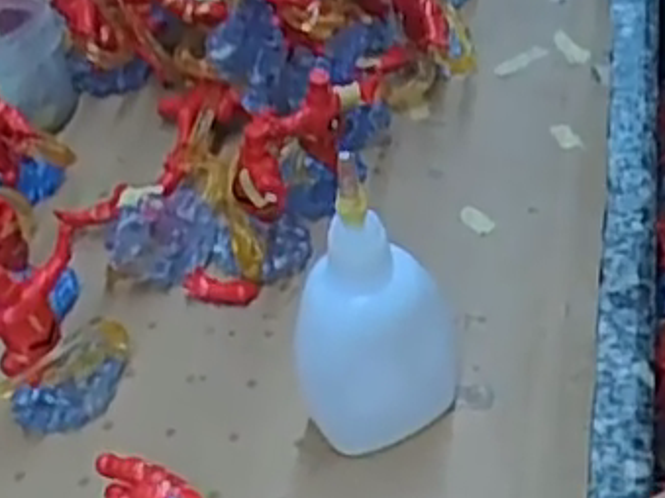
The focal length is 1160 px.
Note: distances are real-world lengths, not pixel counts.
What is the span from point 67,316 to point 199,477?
0.090 m

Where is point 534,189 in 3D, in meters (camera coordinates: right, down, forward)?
(0.073, -0.021, 0.414)

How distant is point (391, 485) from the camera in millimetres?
334

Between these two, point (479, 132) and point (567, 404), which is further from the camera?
point (479, 132)

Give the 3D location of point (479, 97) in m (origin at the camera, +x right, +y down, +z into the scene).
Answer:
(0.058, -0.060, 0.454)

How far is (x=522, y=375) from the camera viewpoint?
0.352m

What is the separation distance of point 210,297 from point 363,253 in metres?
0.109

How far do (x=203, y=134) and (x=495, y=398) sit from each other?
15.8 cm

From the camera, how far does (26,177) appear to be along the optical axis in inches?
17.60

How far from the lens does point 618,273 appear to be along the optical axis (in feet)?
1.274

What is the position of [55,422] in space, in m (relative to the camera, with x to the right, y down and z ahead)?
(-0.083, 0.052, 0.362)

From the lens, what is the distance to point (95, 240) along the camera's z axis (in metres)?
0.419

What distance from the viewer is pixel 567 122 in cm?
43.7

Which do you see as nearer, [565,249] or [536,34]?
[565,249]

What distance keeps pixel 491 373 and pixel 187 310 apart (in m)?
0.105

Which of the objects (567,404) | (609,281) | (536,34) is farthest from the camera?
(536,34)

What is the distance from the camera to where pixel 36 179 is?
44.7 centimetres

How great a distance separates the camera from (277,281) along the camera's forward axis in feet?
1.287

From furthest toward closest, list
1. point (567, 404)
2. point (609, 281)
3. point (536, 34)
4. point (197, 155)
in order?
point (536, 34)
point (197, 155)
point (609, 281)
point (567, 404)

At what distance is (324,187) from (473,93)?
7.6 centimetres

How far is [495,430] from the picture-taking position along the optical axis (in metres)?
0.342

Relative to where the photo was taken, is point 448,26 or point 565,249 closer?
point 565,249

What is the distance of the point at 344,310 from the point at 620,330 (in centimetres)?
11.2
